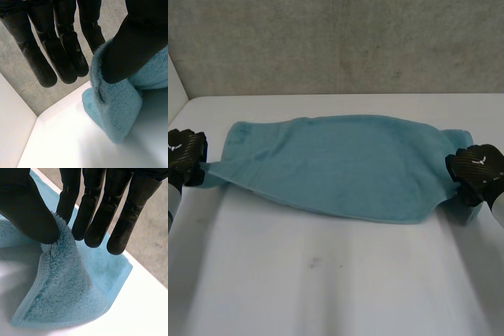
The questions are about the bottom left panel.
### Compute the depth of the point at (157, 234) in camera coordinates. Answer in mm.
595 mm

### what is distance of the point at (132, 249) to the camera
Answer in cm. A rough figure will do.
65 cm

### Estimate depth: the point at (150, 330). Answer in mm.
316 mm

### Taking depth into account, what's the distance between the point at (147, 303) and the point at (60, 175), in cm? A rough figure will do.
69 cm

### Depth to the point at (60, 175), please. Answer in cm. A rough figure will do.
70 cm

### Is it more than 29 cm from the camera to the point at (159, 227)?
Yes

